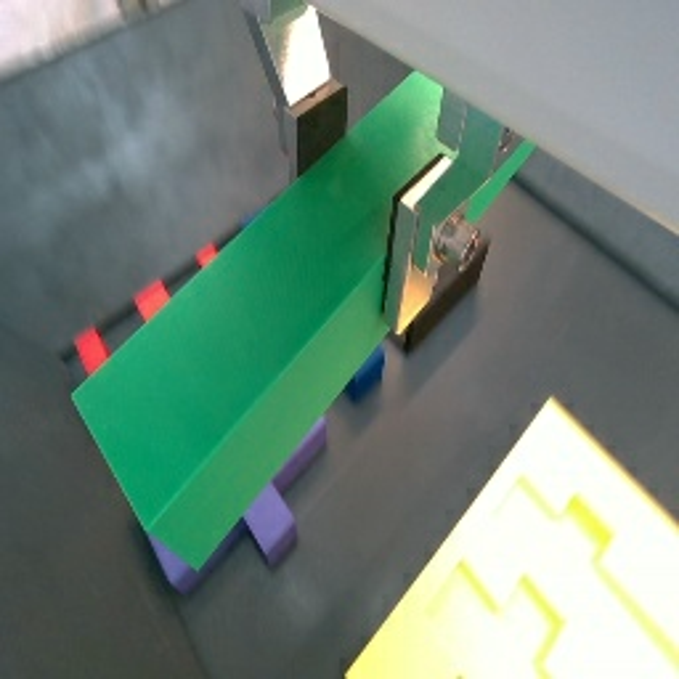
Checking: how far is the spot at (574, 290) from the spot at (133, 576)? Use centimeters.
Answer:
Around 49.1 centimeters.
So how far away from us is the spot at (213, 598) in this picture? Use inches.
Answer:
Close to 13.2 inches.
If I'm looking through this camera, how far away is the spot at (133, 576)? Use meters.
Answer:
0.319 meters from the camera.
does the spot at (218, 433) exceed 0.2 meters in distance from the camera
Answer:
no
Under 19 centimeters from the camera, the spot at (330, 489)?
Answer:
no
